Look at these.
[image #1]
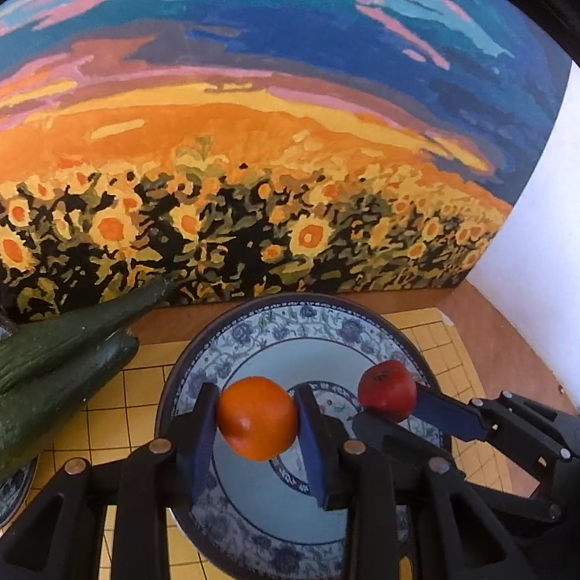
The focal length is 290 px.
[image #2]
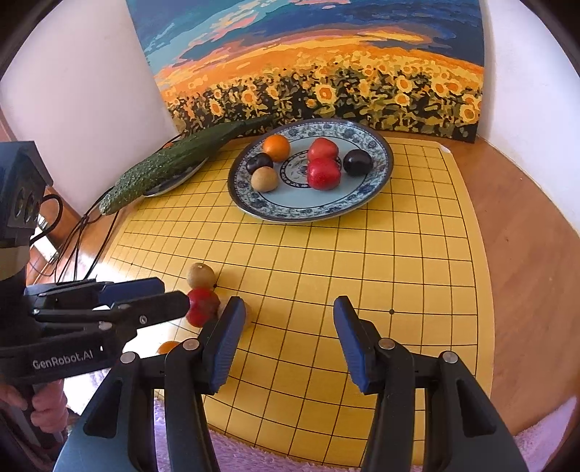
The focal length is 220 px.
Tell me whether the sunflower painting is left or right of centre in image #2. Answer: right
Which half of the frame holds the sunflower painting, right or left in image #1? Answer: left
